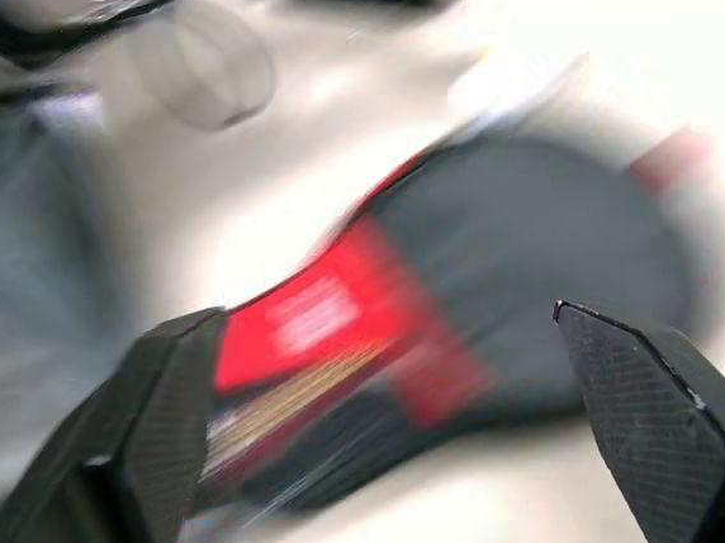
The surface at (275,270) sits 297 mm from the camera.
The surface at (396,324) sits 260 mm from the camera.
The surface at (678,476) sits 70 mm from the camera.
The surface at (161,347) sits 76 mm from the camera.
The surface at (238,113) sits 392 mm from the camera.
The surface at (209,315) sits 94 mm from the camera.
